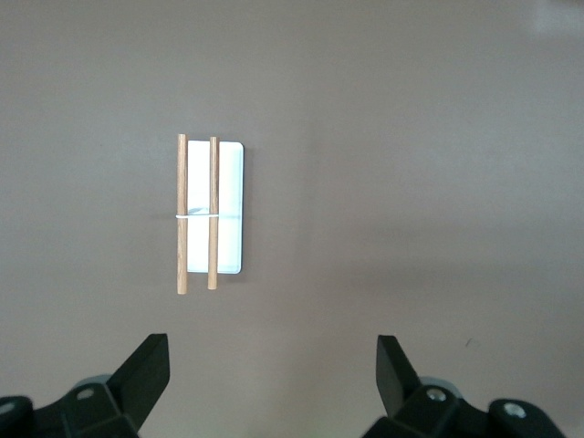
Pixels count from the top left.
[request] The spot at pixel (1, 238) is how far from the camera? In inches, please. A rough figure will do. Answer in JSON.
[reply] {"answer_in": 26}
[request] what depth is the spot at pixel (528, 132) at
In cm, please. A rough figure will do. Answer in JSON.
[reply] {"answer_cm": 64}
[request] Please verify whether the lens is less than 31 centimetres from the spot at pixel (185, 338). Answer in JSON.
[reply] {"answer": false}
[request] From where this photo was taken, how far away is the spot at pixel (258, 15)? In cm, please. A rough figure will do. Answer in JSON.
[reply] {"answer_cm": 62}
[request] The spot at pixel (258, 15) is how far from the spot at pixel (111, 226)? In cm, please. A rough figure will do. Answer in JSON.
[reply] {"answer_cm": 47}
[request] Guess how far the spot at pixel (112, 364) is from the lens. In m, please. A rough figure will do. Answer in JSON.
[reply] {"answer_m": 0.69}
